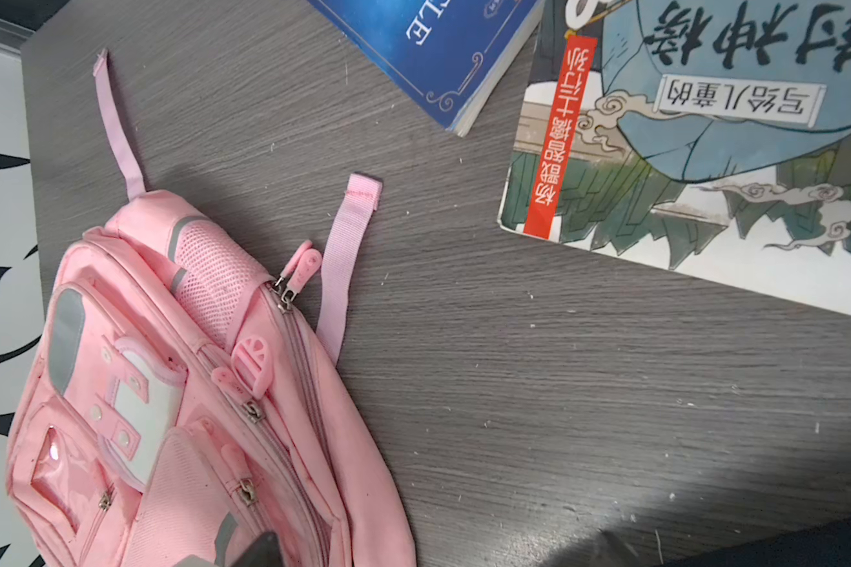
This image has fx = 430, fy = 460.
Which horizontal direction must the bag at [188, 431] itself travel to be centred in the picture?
right
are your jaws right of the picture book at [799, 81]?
no
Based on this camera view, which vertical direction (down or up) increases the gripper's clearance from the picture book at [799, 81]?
down
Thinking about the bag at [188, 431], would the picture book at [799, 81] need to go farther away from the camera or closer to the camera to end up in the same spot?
farther
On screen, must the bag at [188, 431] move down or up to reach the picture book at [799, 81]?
up
